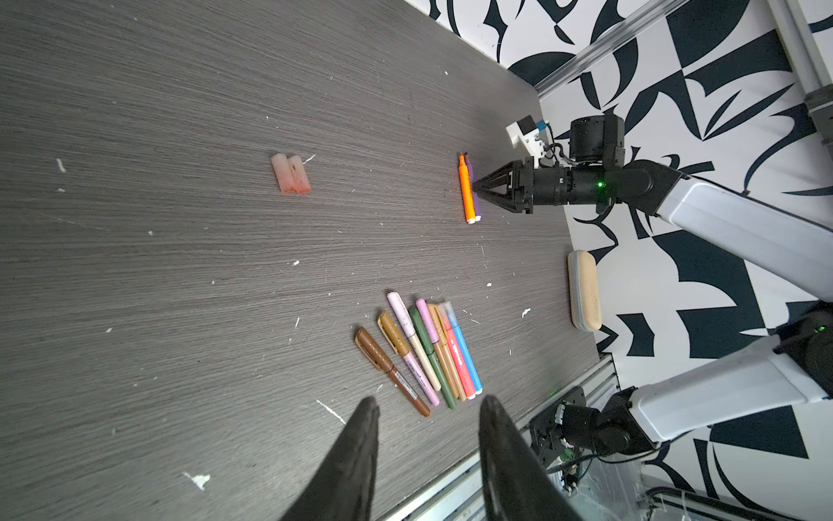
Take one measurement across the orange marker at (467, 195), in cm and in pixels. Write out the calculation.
True span ≈ 12.3 cm
Opposite edges: (461, 154), (471, 223)
Apparent span = √((471 − 461)² + (223 − 154)²) = 70 px
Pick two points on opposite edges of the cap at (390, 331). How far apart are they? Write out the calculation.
True span ≈ 5.7 cm
Opposite edges: (380, 314), (405, 355)
Apparent span = √((405 − 380)² + (355 − 314)²) = 48 px
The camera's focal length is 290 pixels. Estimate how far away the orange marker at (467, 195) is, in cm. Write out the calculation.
Depth = focal length × true span / apparent span = 290 × 12.3 / 70 = 51.0 cm
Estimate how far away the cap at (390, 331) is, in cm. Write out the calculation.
Depth = focal length × true span / apparent span = 290 × 5.7 / 48 = 34.4 cm
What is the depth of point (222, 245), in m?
0.270
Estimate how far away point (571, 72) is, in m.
0.811
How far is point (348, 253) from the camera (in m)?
0.350
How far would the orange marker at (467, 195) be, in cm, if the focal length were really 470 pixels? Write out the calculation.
Depth = focal length × true span / apparent span = 470 × 12.3 / 70 = 82.6 cm
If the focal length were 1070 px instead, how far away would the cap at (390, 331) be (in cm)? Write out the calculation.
Depth = focal length × true span / apparent span = 1070 × 5.7 / 48 = 127.1 cm
